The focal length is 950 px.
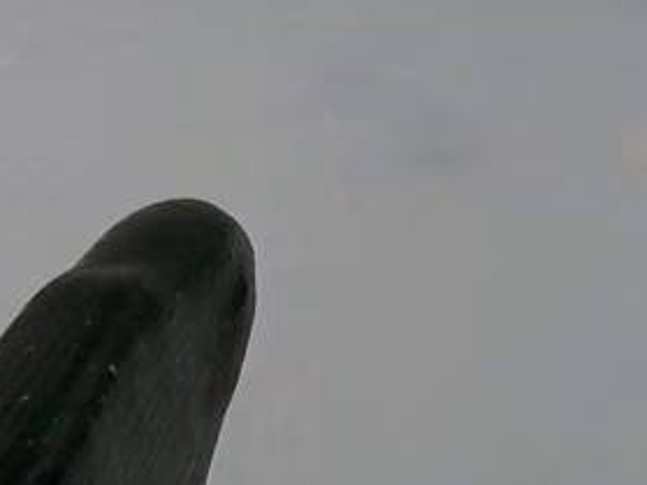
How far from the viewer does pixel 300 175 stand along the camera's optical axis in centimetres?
40.8

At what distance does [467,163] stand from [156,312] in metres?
0.34

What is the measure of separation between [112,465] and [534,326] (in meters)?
0.26

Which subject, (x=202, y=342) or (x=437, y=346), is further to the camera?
(x=437, y=346)

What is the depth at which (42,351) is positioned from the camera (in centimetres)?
7.3

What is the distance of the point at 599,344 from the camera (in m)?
0.31

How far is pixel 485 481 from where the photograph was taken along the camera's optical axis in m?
0.26

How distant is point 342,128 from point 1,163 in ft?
0.48

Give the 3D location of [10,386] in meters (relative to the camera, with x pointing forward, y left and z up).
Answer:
(0.070, 0.021, -0.010)

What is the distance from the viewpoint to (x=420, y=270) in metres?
0.35

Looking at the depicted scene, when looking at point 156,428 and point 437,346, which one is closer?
point 156,428

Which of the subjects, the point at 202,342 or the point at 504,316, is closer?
the point at 202,342

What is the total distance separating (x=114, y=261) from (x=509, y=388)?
0.22 meters

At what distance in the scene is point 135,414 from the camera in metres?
0.07

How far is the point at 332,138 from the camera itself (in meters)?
0.43

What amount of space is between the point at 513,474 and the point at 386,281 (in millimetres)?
99

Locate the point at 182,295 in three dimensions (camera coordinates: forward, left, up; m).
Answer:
(0.085, 0.012, -0.005)

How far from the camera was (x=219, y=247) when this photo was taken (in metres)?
0.10

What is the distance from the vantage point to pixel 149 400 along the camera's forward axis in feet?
0.25

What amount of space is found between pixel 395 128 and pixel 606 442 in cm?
21.0

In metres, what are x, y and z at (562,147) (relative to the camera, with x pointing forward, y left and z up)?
(0.421, -0.110, 0.044)
